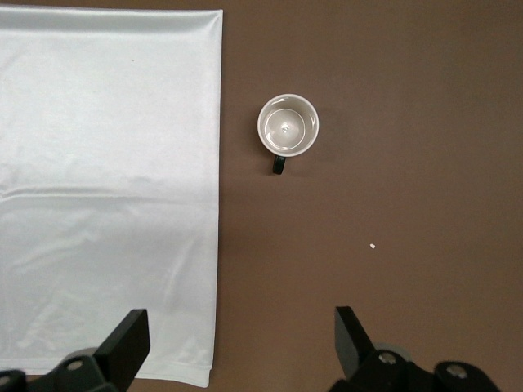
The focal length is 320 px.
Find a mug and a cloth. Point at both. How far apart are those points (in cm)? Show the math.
Mug: at (288, 118), depth ≈ 56.2 cm
Cloth: at (109, 91), depth ≈ 56.7 cm
Gap in the image plane ≈ 32.5 cm
Depth gap = 56.7 - 56.2 = 0.5 cm
Distance = √(gap in the image plane² + depth gap²) = √(32.5² + 0.5²) = 32.5 cm
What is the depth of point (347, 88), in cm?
55.9
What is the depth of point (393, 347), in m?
0.621
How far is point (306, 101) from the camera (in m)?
0.520
